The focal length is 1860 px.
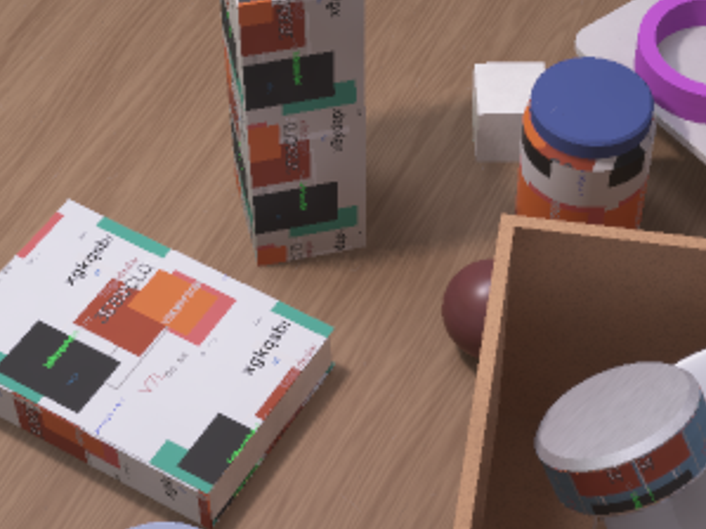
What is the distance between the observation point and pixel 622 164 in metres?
1.067

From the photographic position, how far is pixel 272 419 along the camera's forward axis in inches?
41.10

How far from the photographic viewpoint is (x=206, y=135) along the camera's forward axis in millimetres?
1210

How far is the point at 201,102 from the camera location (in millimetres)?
1228

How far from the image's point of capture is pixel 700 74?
113.9 centimetres

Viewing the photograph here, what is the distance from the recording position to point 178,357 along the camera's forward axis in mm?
1054

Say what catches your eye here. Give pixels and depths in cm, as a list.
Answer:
- cube (501, 107): 116.1 cm
- can (626, 440): 86.5 cm
- jar (586, 145): 105.3 cm
